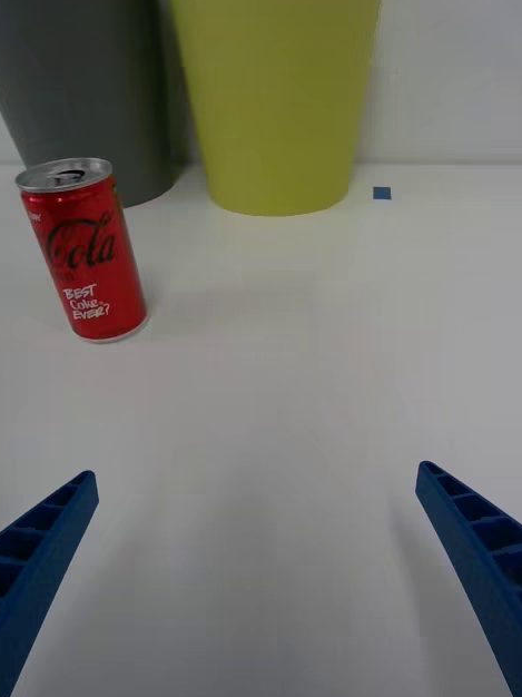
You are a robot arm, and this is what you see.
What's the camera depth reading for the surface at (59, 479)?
203 millimeters
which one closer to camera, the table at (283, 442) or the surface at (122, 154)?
the table at (283, 442)
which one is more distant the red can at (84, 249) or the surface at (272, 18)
the surface at (272, 18)
